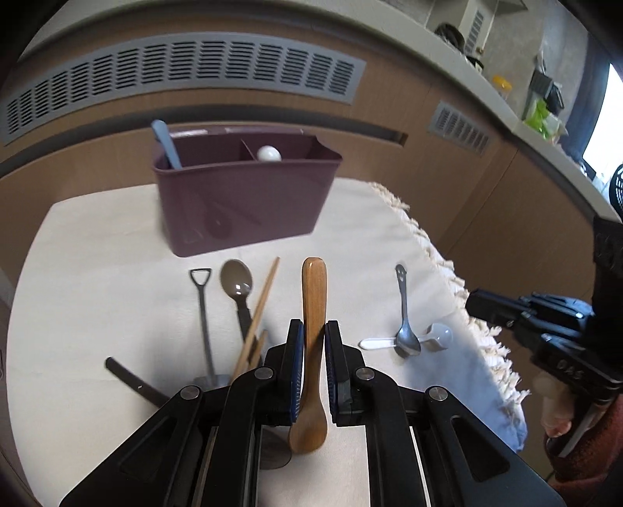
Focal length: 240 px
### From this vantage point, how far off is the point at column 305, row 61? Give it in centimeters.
24.3 cm or so.

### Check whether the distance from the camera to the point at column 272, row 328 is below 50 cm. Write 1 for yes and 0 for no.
1

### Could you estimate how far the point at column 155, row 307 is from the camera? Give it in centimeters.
Its depth is about 18.5 cm.

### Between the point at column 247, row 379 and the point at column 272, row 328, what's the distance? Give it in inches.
The distance is about 5.3 in.

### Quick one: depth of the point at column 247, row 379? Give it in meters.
About 0.075 m from the camera.

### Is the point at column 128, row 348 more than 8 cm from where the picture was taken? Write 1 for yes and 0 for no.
1

